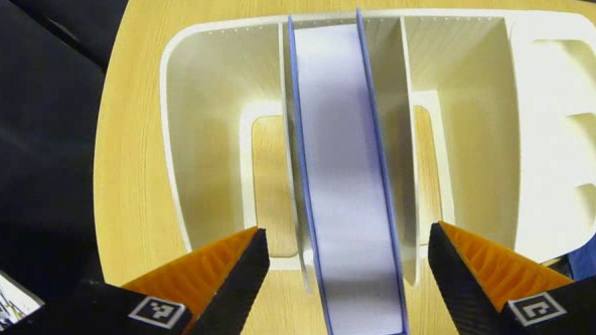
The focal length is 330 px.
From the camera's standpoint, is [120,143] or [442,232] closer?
[442,232]

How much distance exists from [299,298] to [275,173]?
0.166 meters

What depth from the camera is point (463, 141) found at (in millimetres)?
295

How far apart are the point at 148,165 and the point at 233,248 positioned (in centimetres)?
28.5

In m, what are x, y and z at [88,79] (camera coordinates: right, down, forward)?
(-0.497, -0.190, 0.602)

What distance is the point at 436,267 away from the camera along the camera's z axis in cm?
13.3

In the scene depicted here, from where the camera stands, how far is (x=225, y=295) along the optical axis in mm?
104

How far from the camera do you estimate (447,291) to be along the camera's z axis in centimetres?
11.6

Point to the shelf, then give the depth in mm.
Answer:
[550,136], 182 mm

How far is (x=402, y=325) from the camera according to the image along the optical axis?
0.391 ft

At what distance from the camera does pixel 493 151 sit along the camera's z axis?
0.757 feet

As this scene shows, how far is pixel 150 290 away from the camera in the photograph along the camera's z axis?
0.098 meters

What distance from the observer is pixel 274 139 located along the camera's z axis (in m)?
0.344

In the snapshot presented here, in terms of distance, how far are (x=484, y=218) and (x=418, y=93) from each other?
0.577 ft

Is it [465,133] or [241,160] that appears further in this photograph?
[241,160]

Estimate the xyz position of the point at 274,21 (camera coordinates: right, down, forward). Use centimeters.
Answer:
(-1.7, -9.9, 17.6)

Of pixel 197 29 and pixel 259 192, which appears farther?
pixel 259 192

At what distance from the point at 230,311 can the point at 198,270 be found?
0.022 m
